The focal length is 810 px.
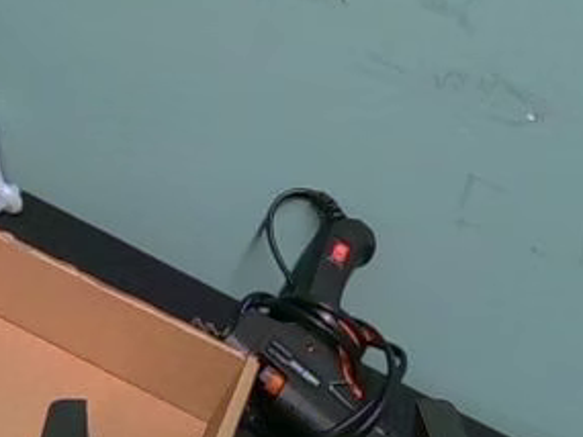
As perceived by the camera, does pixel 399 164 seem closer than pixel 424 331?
Yes

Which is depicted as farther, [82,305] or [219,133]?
[219,133]

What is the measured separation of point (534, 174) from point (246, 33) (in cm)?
15.3

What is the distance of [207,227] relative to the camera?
43.4 centimetres

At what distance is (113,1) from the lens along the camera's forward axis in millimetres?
398

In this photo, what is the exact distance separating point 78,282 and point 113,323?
23 millimetres

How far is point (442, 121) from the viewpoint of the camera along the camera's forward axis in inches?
15.21

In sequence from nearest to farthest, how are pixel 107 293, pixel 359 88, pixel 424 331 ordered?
pixel 107 293 → pixel 359 88 → pixel 424 331

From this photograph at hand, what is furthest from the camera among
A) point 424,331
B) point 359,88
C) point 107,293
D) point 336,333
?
point 424,331

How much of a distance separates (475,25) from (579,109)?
0.06 metres

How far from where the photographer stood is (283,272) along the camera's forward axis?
432 mm

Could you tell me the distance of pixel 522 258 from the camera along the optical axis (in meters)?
0.41

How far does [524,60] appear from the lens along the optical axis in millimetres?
368

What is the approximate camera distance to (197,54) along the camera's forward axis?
0.40 meters

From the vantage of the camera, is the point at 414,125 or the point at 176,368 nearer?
the point at 176,368

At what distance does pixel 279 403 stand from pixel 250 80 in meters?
0.16

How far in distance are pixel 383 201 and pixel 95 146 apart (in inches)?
6.18

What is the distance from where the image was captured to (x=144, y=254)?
43.5 centimetres

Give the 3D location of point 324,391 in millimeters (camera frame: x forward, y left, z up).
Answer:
(345, -13, -73)

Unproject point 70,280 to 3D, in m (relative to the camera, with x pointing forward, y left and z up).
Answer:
(0.334, 0.093, -0.026)

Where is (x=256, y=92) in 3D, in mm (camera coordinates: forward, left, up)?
(399, 18, 63)

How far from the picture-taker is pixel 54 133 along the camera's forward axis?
1.423ft

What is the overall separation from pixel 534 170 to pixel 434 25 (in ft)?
0.27
